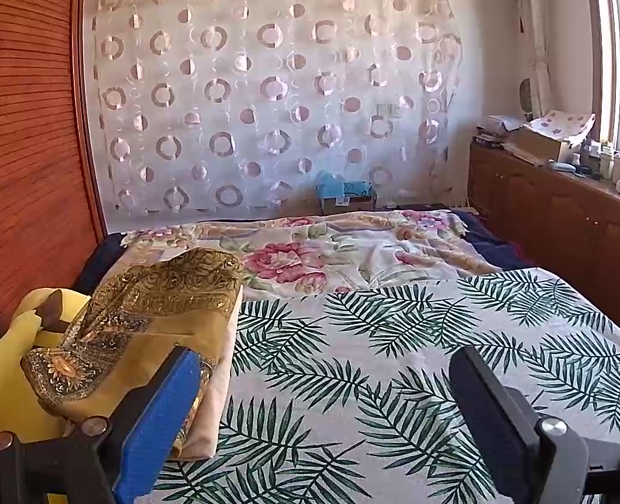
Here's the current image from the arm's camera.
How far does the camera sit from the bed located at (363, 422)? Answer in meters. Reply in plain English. Looking through the camera, the bed located at (363, 422) is about 0.30 m away.
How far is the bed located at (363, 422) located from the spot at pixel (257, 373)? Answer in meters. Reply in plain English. Going straight from the bed located at (363, 422) to the spot at pixel (257, 373) covers 0.12 m.
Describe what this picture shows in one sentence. Two gripper fingers reach over a bed covered with leaf-print and floral bedding, with a folded gold patterned cloth on the left, a circle-patterned curtain at the back and wooden cabinets along the right.
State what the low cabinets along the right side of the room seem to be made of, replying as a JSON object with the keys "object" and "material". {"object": "cabinets", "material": "wood"}
